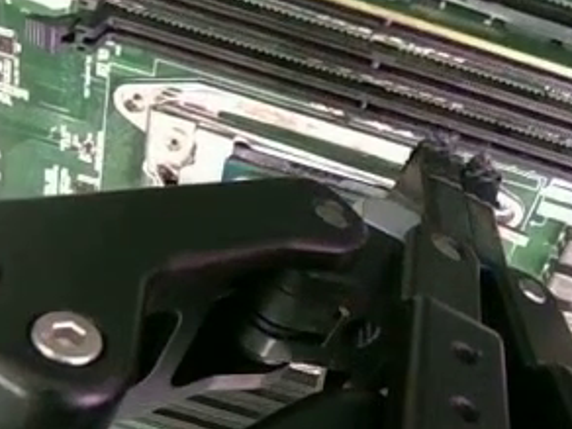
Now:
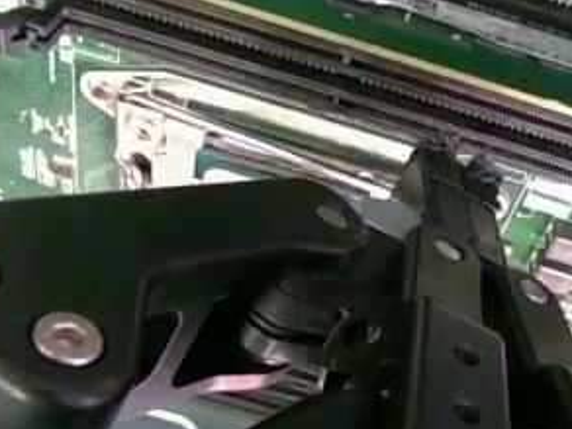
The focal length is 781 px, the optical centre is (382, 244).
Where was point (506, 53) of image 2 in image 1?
[532, 37]
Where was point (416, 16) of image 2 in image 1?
[450, 4]
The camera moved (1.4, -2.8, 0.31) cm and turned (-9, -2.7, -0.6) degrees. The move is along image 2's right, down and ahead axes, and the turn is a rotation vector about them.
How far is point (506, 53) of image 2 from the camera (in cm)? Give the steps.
Same point in image 1: (532, 37)
Lens distortion: small
Without the rotation = (532, 37) rotated by (9, 2.7, 0.6) degrees = (583, -102)
Parallax in y = -102 − 53 = -155 px
Pixels from centre = -102 − 244 = -346 px
Depth = (focal length × move down − pixels from centre × move ahead) / parallax = (781 × (-2.8) − (-346) × 0.31) / (-155) = (-2186.8 − (-107.26)) / (-155) = -2079.54 / (-155) = 13.4 cm
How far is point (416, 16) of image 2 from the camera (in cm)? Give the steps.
Same point in image 1: (450, 4)
Lens distortion: small
Without the rotation = (450, 4) rotated by (9, 2.7, 0.6) degrees = (496, -139)
Parallax in y = -139 − 16 = -155 px
Pixels from centre = -139 − 244 = -383 px
Depth = (focal length × move down − pixels from centre × move ahead) / parallax = (781 × (-2.8) − (-383) × 0.31) / (-155) = (-2186.8 − (-118.73)) / (-155) = -2068.07 / (-155) = 13.3 cm
